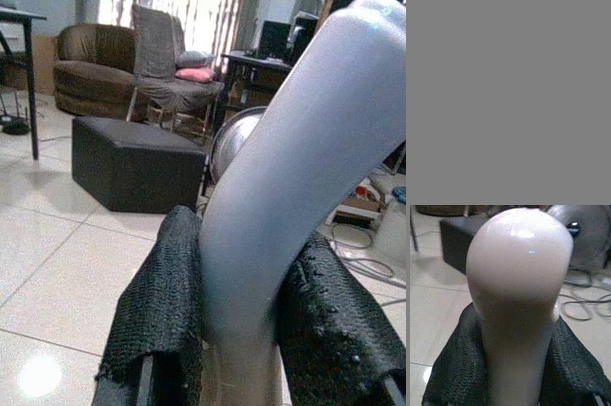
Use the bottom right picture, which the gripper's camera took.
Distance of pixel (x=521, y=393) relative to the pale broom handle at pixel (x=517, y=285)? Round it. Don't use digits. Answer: Four centimetres.
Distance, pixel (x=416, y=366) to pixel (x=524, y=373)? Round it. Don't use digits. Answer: Eighty-four centimetres.
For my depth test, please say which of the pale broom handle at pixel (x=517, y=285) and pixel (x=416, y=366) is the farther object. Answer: Pixel (x=416, y=366).
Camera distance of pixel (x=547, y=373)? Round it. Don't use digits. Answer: Seven centimetres.
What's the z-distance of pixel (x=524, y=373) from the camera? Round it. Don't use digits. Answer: Seven centimetres.
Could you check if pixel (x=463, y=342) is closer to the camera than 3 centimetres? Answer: No.
